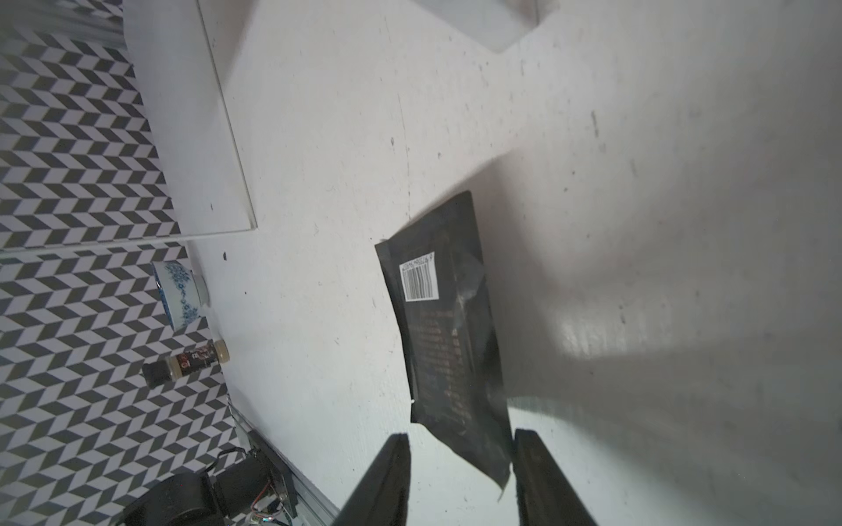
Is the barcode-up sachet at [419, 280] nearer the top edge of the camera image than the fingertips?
Yes.
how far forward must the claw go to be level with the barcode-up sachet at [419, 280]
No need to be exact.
I'd say 0.03 m.
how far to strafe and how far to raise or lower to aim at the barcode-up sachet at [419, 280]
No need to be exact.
I'd say 0.01 m left and 0.04 m up.
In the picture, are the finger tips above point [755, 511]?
Yes.
